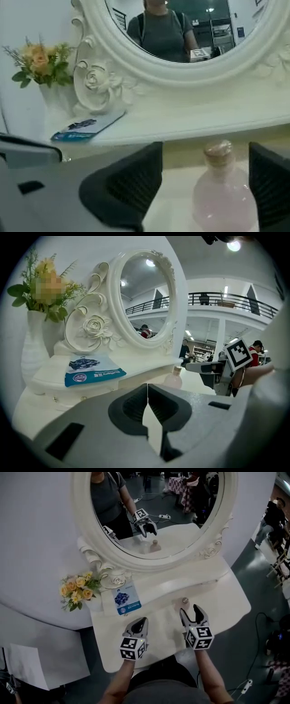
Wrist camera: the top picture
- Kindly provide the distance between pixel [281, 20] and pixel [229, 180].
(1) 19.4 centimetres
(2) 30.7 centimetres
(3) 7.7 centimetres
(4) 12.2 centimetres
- 2
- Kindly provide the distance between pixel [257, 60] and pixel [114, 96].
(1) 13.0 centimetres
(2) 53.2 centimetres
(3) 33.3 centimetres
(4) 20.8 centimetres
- 3
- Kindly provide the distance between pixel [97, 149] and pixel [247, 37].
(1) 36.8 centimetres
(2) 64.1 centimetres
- 1
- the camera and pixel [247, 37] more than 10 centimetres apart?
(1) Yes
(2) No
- 1
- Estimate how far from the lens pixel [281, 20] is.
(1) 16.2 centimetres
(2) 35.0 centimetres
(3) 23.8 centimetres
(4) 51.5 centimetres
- 1
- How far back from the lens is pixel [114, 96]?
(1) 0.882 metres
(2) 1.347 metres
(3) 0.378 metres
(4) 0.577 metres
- 3
